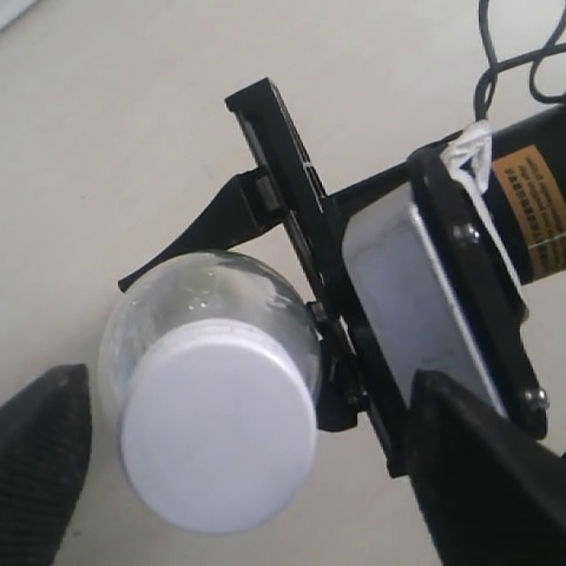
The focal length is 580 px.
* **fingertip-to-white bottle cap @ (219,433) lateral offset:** Left: 0.7 cm
